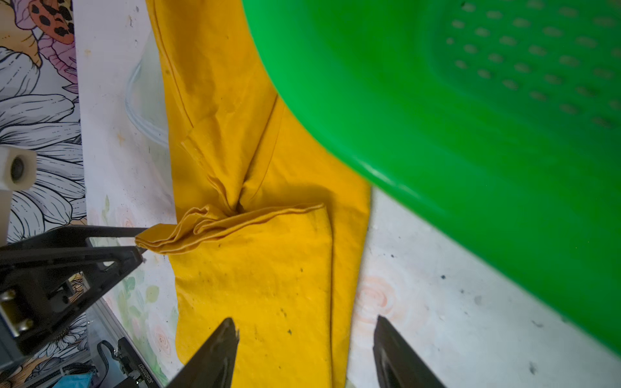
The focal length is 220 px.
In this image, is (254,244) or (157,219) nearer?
(254,244)

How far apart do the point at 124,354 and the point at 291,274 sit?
49.8cm

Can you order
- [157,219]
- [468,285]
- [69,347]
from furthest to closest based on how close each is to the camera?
1. [69,347]
2. [157,219]
3. [468,285]

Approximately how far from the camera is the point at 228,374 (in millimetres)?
84

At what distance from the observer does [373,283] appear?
15.3 cm

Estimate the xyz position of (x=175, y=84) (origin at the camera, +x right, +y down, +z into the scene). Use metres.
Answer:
(-0.108, -0.095, 0.182)

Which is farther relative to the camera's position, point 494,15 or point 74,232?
point 74,232

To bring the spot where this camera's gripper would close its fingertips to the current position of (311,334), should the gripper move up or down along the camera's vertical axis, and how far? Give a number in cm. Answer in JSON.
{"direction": "down", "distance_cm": 4.1}

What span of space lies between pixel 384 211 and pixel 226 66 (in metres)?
0.16

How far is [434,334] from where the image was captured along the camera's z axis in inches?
5.40

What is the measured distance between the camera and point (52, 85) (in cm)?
37.6

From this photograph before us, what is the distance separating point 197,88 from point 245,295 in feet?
0.57

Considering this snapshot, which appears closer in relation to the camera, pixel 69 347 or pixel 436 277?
pixel 436 277

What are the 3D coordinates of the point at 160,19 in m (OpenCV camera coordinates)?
(-0.111, -0.134, 0.167)

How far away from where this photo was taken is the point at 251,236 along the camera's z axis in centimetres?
18.0

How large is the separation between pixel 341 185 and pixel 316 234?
36 millimetres

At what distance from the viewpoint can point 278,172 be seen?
0.17 meters

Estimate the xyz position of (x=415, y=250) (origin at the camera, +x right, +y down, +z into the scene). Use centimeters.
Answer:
(6.9, 2.6, 13.5)

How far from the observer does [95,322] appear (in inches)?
21.09

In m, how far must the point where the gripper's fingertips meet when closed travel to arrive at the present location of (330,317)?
0.07

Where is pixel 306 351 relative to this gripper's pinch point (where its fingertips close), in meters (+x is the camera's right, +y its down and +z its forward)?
(0.003, 0.061, 0.083)

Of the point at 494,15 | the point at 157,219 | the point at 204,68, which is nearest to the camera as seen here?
the point at 494,15

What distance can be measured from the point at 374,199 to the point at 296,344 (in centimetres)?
12.6

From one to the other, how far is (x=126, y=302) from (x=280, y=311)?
15.95 inches

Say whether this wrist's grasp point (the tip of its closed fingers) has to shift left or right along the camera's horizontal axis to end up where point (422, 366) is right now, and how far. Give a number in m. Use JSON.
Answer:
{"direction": "right", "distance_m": 0.038}

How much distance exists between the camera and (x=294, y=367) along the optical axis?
185 millimetres

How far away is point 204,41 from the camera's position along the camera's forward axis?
0.576 feet
